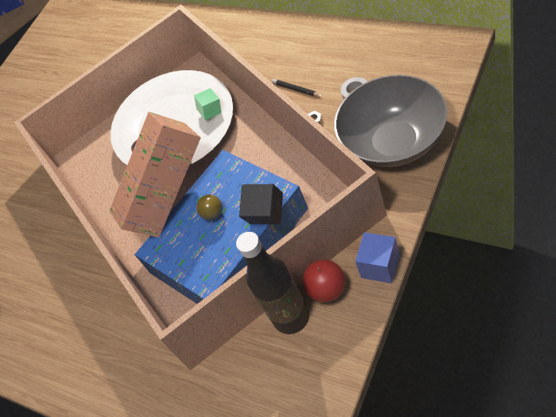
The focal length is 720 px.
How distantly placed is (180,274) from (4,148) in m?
0.621

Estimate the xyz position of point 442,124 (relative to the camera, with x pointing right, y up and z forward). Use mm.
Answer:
(270, 137, 1198)

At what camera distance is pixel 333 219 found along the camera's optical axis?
1.098 meters

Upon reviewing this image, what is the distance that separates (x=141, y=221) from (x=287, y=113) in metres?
0.314

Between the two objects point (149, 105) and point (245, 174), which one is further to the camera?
point (149, 105)

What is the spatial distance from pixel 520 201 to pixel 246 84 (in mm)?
1165

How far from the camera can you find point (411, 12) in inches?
58.73

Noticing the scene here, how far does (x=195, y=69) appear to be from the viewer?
1495 millimetres

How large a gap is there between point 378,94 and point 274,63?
261mm

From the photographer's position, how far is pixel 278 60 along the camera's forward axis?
1449 mm

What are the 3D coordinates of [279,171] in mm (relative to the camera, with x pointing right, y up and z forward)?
(2, 66, 1289)

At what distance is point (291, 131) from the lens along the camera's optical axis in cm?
131.1

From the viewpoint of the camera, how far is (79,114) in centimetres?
144.0

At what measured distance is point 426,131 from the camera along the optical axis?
1.244 metres

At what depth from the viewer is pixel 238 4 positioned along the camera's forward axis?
1.682 metres

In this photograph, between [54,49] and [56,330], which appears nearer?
[56,330]
